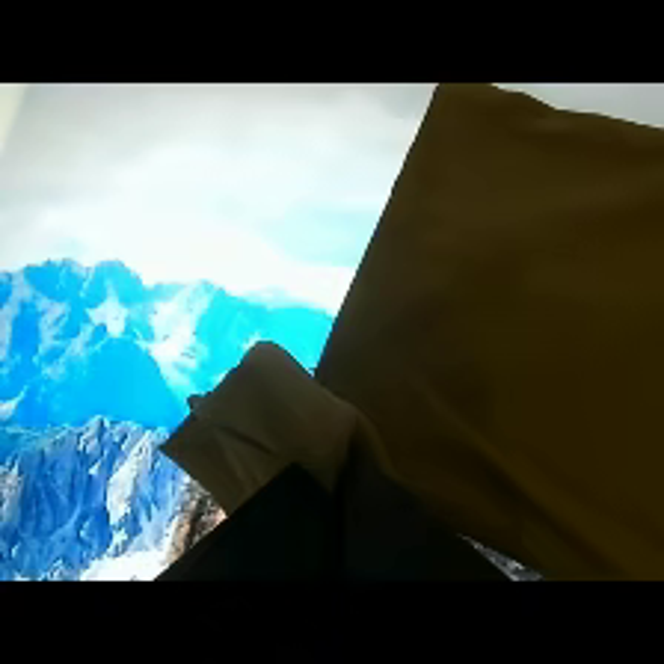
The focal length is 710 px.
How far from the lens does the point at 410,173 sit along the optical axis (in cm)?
43.7

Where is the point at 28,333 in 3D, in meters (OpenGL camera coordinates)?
(-0.174, 0.008, -0.441)

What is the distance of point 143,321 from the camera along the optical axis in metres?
0.436

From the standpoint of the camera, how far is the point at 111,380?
42.9 centimetres

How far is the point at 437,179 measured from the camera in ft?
1.416

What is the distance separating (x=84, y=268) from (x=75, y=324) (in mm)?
37

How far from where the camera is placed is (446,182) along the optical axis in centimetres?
42.9

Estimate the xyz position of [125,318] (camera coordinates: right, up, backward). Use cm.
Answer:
(-11.3, 1.7, -43.8)

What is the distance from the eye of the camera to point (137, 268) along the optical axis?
44.5 centimetres

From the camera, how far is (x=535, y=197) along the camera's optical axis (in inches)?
16.27

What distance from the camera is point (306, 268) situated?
0.432m

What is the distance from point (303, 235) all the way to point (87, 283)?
0.455 feet

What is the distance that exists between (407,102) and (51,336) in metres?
0.267

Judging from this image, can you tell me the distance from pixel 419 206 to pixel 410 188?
14mm

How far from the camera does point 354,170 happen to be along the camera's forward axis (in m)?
0.445

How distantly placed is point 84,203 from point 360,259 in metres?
0.184

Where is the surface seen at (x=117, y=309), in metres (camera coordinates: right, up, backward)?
(-0.119, 0.022, -0.440)

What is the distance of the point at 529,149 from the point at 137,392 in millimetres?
275
